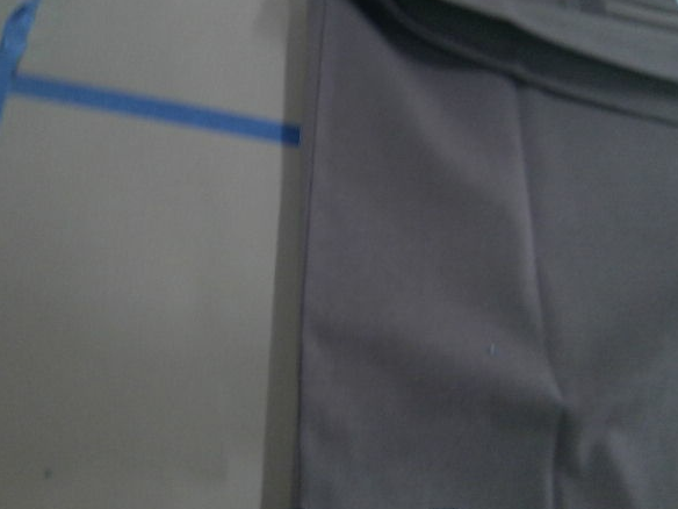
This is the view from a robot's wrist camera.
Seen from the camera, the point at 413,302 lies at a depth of 22.0 centimeters.
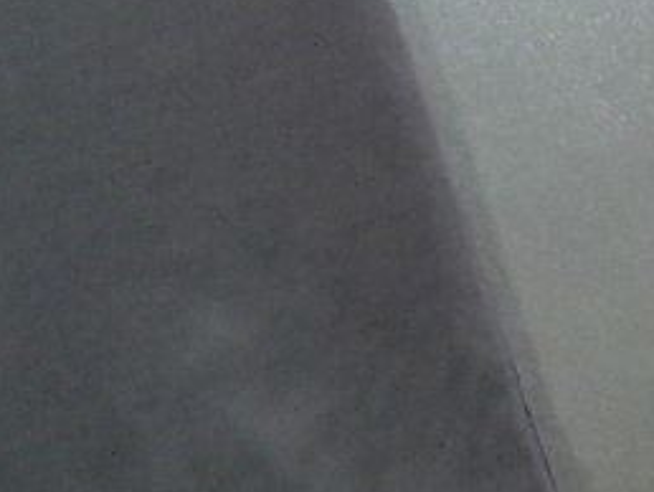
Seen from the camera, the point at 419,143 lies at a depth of 19.9 centimeters.
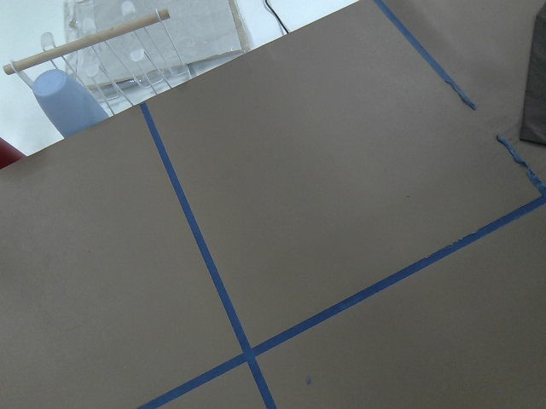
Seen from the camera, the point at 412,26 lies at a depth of 59.8 centimeters.
